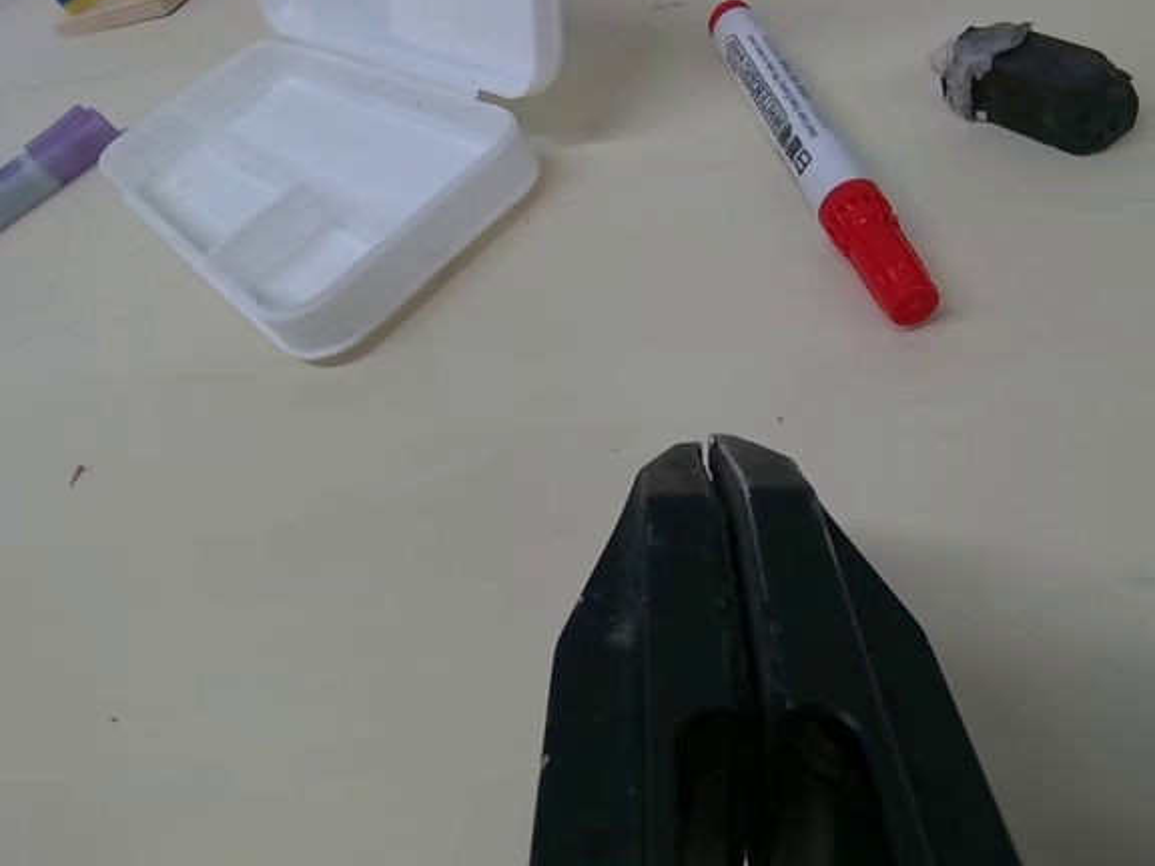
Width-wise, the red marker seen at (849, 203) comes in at 1.2 cm.
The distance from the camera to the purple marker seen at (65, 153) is 32.7 cm.
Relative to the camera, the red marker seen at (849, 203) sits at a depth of 16.1 cm.
